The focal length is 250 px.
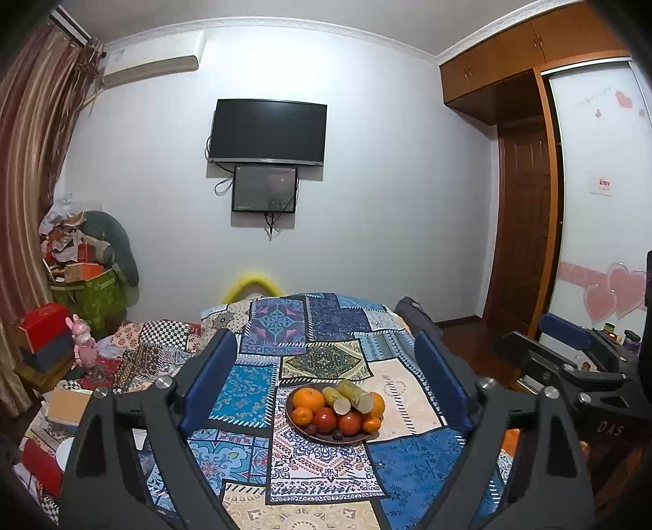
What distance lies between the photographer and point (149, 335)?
0.847 meters

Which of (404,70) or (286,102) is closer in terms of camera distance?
(286,102)

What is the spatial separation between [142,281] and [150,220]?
42.3cm

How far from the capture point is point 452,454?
0.316m

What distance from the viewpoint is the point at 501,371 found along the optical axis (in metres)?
1.397

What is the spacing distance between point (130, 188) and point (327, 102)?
1483 millimetres

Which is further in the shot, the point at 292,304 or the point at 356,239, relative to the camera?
the point at 356,239

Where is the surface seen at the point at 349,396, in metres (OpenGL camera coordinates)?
(0.041, -0.244, -0.412)

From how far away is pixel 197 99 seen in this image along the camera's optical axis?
4.128ft

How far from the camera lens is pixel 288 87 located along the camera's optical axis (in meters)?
1.395

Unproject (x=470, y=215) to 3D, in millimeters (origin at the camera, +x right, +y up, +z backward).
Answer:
(1289, 425, -1958)

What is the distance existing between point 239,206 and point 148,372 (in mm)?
1061

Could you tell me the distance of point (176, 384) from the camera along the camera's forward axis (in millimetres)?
77

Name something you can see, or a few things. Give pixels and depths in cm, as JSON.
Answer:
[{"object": "big orange", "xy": [309, 398], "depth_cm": 43.0}, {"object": "fruit plate", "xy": [294, 421], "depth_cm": 38.3}, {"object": "patchwork cloth", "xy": [408, 461], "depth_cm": 31.5}]

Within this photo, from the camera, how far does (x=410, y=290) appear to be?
194.7 centimetres

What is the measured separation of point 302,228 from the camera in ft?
5.343

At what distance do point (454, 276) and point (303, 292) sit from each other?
1345 mm

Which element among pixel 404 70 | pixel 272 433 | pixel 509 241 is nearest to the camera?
pixel 272 433
